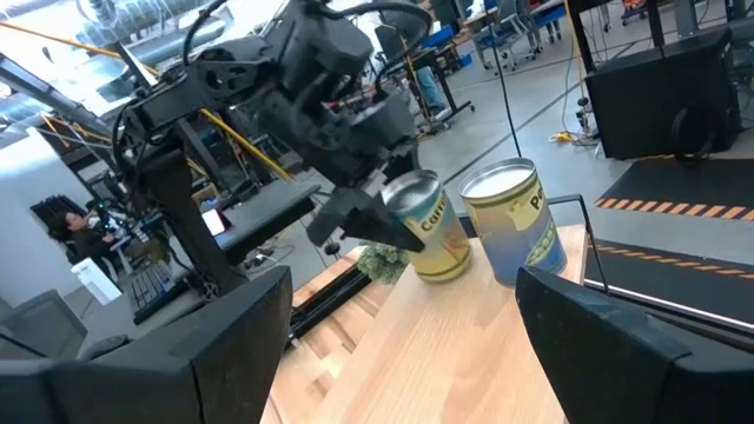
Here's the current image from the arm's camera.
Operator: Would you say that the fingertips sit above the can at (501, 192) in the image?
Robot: no
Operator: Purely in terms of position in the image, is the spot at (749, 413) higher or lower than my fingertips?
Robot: lower
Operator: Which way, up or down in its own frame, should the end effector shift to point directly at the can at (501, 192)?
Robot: down
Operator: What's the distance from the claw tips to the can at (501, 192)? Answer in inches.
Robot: 8.5 inches
